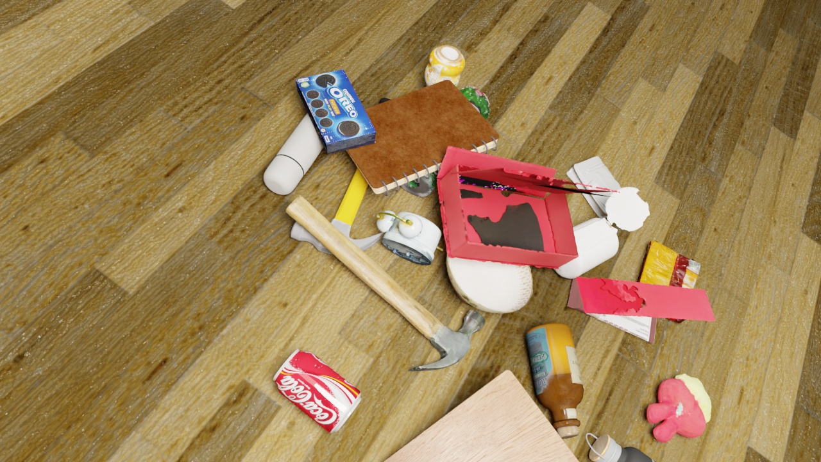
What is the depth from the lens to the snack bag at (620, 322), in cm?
97.0
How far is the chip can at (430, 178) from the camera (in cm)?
99.9
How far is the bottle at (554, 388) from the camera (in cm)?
85.3
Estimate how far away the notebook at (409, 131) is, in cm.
93.5
